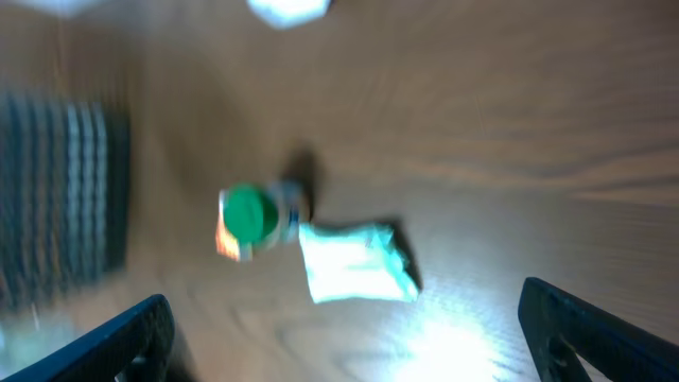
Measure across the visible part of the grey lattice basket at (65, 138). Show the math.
True size ≈ 33.1 cm
Edges: (64, 102), (64, 292)
Apparent size = 292 - 102 = 190 px
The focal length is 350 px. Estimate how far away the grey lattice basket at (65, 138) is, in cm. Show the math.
Depth = focal length × true size / apparent size = 350 × 33.1 / 190 = 61.0 cm
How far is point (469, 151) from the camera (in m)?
0.322
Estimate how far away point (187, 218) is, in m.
0.573
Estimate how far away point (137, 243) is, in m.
0.666
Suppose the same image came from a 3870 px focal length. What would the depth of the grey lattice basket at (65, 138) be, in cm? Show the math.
Depth = focal length × true size / apparent size = 3870 × 33.1 / 190 = 674.2 cm
